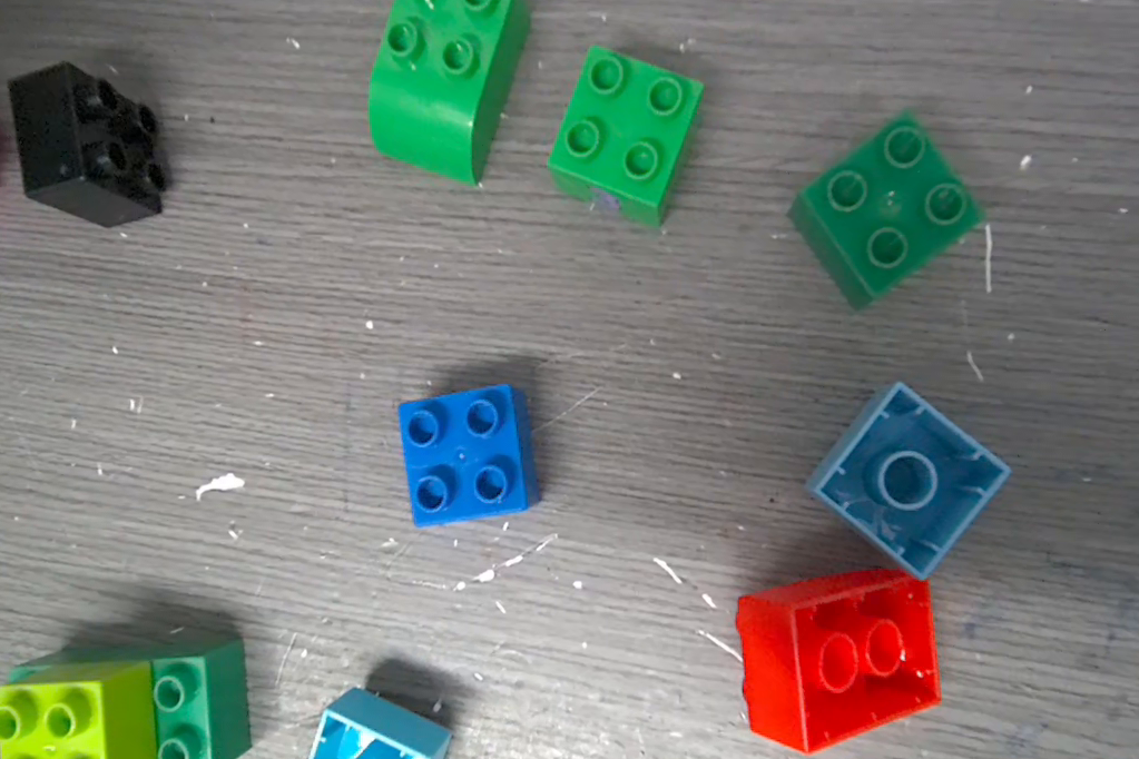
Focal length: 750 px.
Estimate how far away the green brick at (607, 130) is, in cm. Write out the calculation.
Actual size: about 3.1 cm
Edge pixels: (567, 117), (682, 155)
Apparent size = sqrt((682 - 567)^2 + (155 - 117)^2) = 121 px
Depth = focal length * actual size / apparent size = 750 * 3.1 / 121 = 19.2 cm
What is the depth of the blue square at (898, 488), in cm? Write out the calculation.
Actual size: about 3.2 cm
Edge pixels: (863, 533), (952, 423)
Apparent size = sqrt((952 - 863)^2 + (533 - 423)^2) = 141 px
Depth = focal length * actual size / apparent size = 750 * 3.2 / 141 = 17.0 cm
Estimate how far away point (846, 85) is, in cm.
20.0
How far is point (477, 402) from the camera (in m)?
0.192
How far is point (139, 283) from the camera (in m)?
0.234
